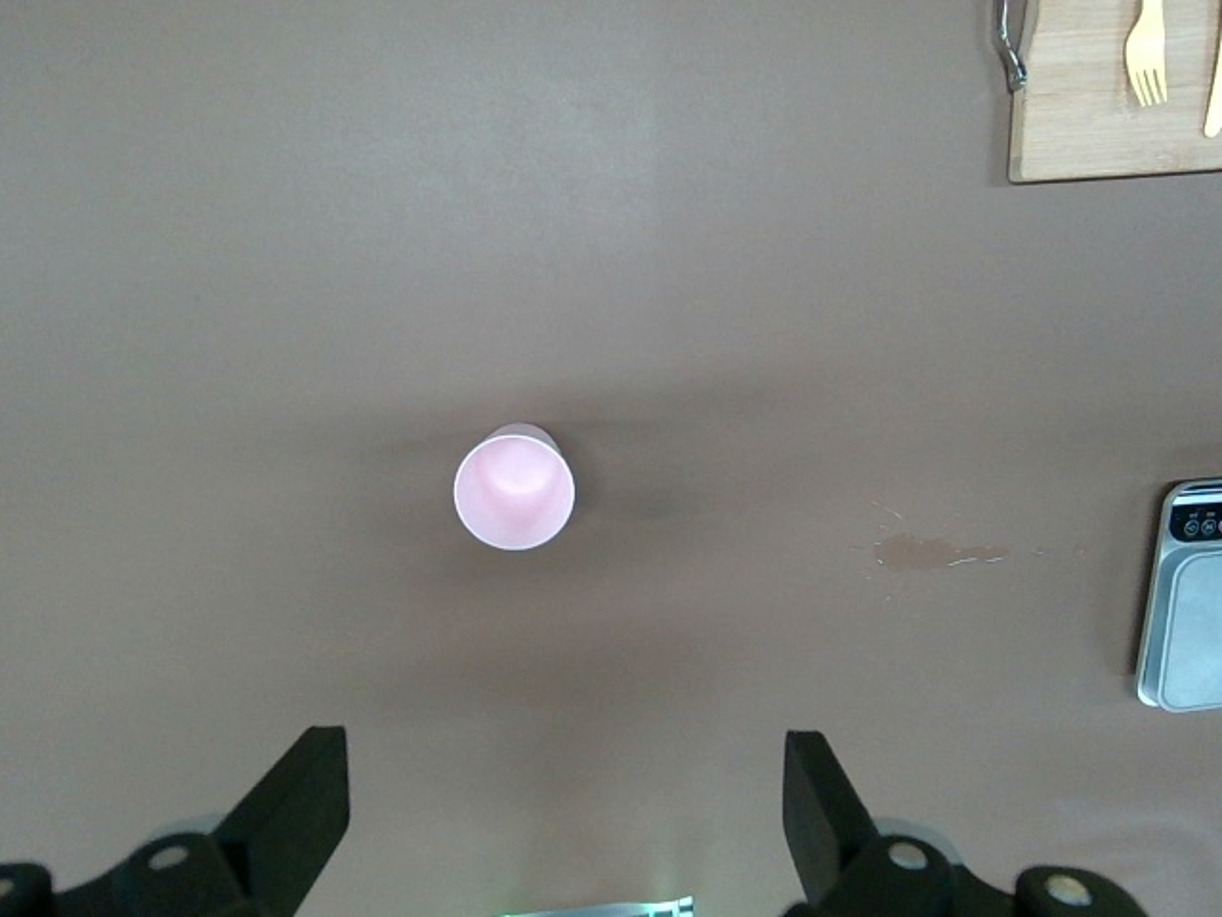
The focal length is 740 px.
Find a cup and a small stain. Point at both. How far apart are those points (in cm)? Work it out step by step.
Cup: at (516, 491), depth ~ 54.6 cm
Small stain: at (905, 553), depth ~ 60.0 cm
Difference across the image ~ 31.3 cm
Depth difference = 60.0 - 54.6 = 5.4 cm
Total distance = sqrt(difference across the image**2 + depth difference**2) = sqrt(31.3**2 + 5.4**2) = 31.8 cm
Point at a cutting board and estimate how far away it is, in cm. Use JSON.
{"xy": [1079, 125], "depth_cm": 50.8}
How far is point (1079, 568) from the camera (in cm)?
61.8
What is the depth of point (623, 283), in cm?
52.2
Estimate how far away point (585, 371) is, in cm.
53.7
